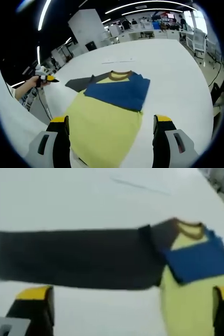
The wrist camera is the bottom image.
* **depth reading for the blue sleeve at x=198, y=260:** 360 mm
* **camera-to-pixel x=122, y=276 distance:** 271 mm
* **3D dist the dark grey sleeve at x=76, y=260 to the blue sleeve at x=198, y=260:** 306 mm
